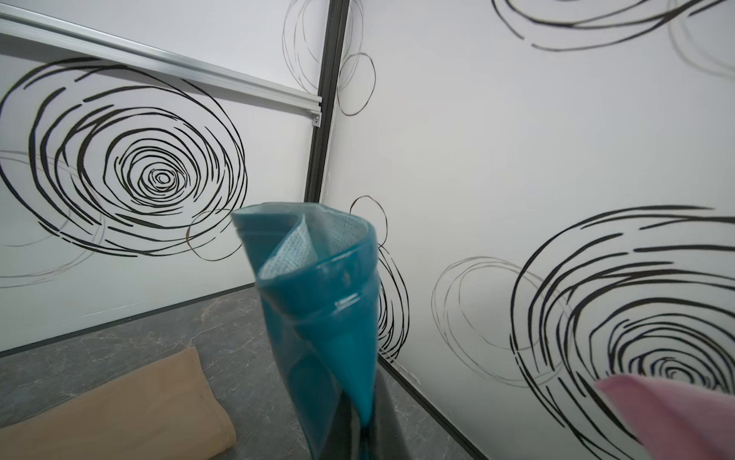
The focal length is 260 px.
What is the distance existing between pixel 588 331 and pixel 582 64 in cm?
30.6

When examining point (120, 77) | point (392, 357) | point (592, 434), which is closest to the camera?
point (592, 434)

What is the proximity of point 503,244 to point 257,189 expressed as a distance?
1.673 feet

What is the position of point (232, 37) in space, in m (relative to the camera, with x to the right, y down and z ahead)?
(-0.231, -0.319, 0.450)

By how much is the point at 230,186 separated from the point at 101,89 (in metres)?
0.224

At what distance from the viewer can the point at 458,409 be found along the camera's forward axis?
47.5 cm

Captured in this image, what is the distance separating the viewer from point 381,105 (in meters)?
0.515

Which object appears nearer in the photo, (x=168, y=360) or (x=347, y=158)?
(x=168, y=360)

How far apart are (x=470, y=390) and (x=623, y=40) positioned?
0.498 metres

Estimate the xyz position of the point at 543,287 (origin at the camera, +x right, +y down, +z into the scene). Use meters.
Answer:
(0.248, 0.072, 0.357)

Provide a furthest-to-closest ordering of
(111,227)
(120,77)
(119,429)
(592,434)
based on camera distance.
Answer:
(111,227), (120,77), (592,434), (119,429)

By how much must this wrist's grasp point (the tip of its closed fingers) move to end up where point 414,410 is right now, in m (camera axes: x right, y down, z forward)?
(0.085, 0.234, 0.344)

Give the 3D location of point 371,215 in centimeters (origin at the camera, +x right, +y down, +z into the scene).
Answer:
(1.5, -3.4, 56.5)

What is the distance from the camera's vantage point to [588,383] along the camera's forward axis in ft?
1.100

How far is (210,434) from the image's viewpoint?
323 mm

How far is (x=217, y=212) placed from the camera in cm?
55.0

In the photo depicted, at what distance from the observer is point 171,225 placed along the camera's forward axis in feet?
1.643

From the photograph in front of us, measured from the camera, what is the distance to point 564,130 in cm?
32.2

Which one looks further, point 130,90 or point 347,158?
point 347,158

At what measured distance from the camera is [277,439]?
1.164 feet

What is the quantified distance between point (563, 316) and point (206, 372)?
1.774 feet

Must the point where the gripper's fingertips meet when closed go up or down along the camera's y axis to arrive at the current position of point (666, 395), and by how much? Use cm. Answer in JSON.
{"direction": "down", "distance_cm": 2.9}

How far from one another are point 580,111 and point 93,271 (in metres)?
0.768

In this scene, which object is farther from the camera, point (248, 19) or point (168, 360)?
point (248, 19)

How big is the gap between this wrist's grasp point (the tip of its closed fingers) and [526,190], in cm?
36.1

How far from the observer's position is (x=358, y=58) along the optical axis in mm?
539

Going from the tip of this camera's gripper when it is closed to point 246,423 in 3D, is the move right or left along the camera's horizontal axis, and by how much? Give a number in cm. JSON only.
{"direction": "left", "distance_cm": 16.9}
